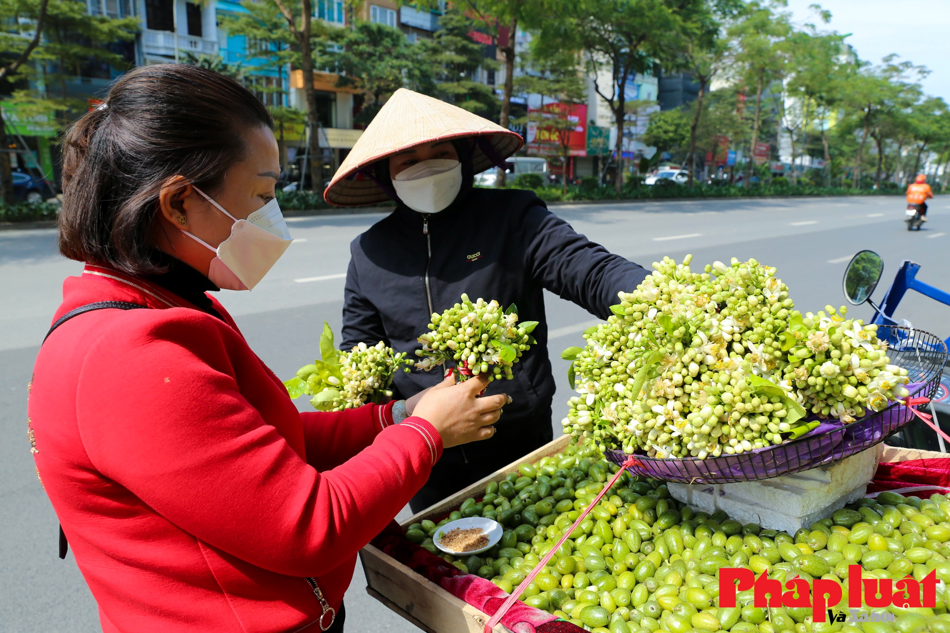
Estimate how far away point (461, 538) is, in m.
1.805
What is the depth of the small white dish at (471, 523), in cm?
186.4
